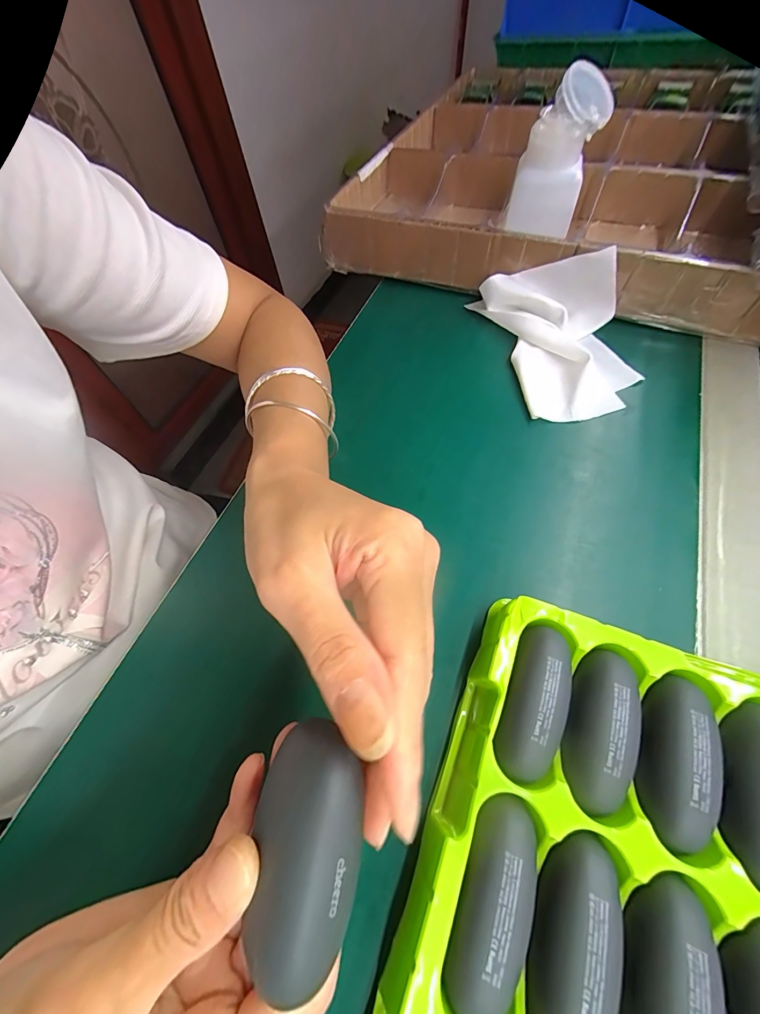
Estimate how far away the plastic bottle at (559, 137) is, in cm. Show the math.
Edges: (592, 62), (526, 234)
Physical span ≈ 15.0 cm
Span in pixels = √((592 - 526)² + (234 - 62)²) = 184 px
Focal length ≈ 370 px
Distance = focal length × physical span / span in pixels = 370 × 15.0 / 184 = 30.2 cm
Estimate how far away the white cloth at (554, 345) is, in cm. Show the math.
Edges: (540, 266), (577, 422)
Physical span ≈ 12.8 cm
Span in pixels = √((577 - 540)² + (422 - 266)²) = 160 px
Distance = focal length × physical span / span in pixels = 370 × 12.8 / 160 = 29.6 cm
